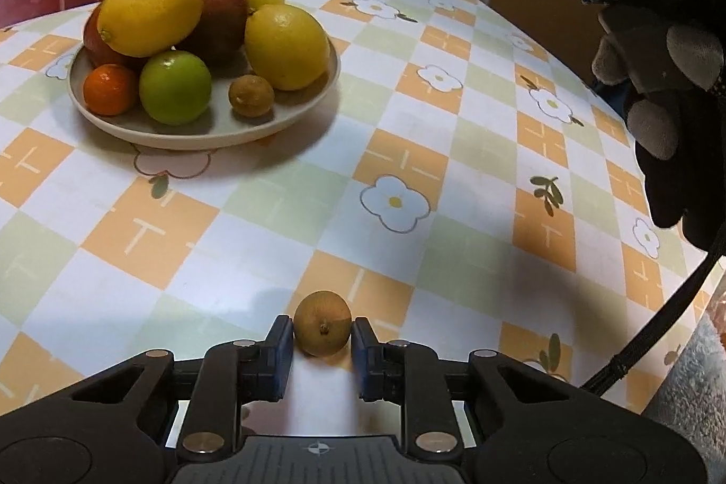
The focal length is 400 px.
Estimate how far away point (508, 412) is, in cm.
6.5
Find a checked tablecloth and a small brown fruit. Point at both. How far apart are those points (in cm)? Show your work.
Checked tablecloth: pixel (221, 223), depth ≈ 20.4 cm
Small brown fruit: pixel (321, 322), depth ≈ 15.2 cm
Difference in the image plane ≈ 6.6 cm
Depth difference = 20.4 − 15.2 = 5.2 cm
Distance = √(difference in the image plane² + depth difference²) = √(6.6² + 5.2²) = 8.4 cm
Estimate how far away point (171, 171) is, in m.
0.217
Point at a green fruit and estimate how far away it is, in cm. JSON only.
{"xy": [175, 87], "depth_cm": 20.2}
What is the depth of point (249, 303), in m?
0.182
